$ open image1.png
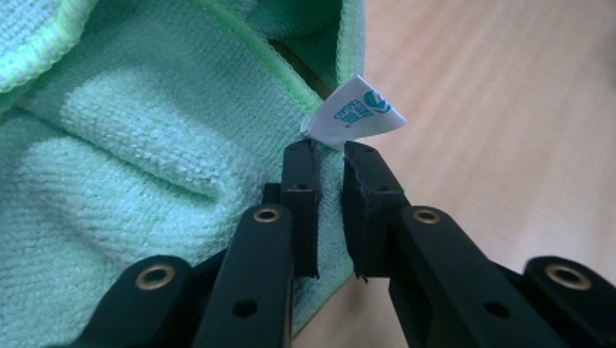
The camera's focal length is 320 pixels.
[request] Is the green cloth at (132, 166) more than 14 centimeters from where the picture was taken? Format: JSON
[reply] {"result": false}
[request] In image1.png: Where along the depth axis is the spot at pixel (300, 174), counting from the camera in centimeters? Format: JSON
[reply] {"result_cm": 8.6}
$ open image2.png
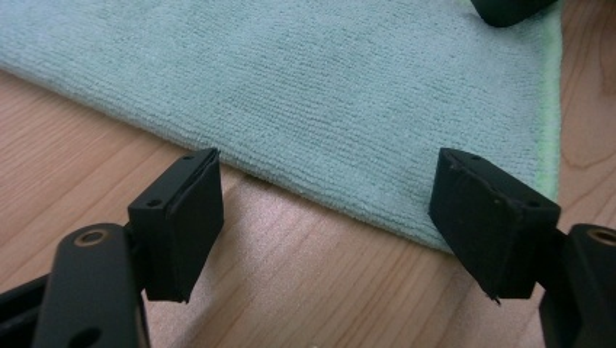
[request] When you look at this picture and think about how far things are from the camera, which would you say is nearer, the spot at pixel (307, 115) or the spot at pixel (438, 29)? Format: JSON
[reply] {"result": "spot at pixel (307, 115)"}
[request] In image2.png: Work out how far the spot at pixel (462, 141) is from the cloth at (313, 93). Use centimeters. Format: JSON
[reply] {"result_cm": 5.4}
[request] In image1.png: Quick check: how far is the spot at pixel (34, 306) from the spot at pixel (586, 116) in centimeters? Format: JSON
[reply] {"result_cm": 21.3}
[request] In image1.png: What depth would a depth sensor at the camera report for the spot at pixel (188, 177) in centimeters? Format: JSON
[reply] {"result_cm": 9.5}
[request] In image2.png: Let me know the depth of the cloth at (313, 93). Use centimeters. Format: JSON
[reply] {"result_cm": 11.1}
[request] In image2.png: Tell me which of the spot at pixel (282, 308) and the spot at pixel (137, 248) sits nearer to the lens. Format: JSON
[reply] {"result": "spot at pixel (137, 248)"}
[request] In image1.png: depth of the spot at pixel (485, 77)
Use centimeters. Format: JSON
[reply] {"result_cm": 14.2}
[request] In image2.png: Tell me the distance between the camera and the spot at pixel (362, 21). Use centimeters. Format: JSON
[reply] {"result_cm": 13.4}
